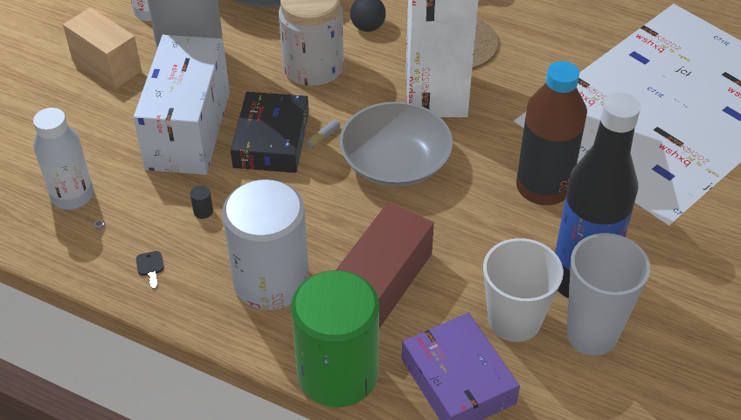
> What's the camera depth reading for the box at (183, 104), in millimeters? Return JSON.
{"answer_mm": 1127}
> What's the camera depth reading for the bottle at (601, 183), in millimeters? Return JSON.
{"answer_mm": 947}
> What's the camera depth reading for the cap at (201, 201), in millimeters? Return JSON.
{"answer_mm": 1110}
> What's the camera depth reading for point (35, 121), in millimeters? Return JSON.
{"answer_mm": 1069}
> What's the camera depth reading for point (627, 10), in millimeters? Return JSON.
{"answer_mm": 1350}
> What's the camera depth reading for point (594, 148), in millimeters? Return JSON.
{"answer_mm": 941}
> Which one is more in the foreground, point (660, 192) or point (663, 388)? Return JSON.
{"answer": "point (663, 388)"}
> Is distance camera to point (525, 410) smaller than 1200 millimeters? Return JSON.
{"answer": true}
